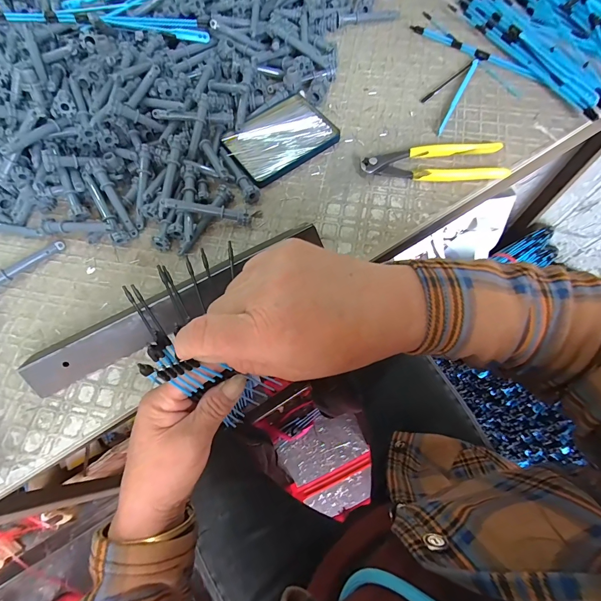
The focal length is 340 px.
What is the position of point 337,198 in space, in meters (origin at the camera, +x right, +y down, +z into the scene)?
(0.044, -0.120, 0.402)

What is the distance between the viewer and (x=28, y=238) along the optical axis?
40.2cm

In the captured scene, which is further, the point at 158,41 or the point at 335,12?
the point at 335,12

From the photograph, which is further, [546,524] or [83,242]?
[83,242]

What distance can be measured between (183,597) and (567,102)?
25.46 inches

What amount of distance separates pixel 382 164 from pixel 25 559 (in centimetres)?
117.5

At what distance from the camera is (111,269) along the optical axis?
1.259 ft

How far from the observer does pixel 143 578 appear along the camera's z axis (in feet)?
0.718

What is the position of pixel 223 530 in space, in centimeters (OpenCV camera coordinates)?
(-9.6, 28.8, 42.6)

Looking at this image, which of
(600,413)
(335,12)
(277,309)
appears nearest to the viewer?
(277,309)

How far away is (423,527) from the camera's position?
0.231 metres

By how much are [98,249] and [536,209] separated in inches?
35.30

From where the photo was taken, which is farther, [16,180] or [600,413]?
[16,180]

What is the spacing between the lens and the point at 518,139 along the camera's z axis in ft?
1.366

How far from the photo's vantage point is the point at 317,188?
41.0cm

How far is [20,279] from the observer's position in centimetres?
38.5

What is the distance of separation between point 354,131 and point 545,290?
1.043ft

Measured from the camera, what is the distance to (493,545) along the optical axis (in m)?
0.193

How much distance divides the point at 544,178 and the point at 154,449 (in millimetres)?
881

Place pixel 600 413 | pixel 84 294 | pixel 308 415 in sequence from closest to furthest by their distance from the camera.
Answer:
pixel 600 413 < pixel 84 294 < pixel 308 415

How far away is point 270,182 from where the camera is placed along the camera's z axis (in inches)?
16.47

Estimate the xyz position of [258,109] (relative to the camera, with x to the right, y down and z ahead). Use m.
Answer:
(-0.055, -0.252, 0.449)

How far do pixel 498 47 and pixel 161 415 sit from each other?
61.4 cm
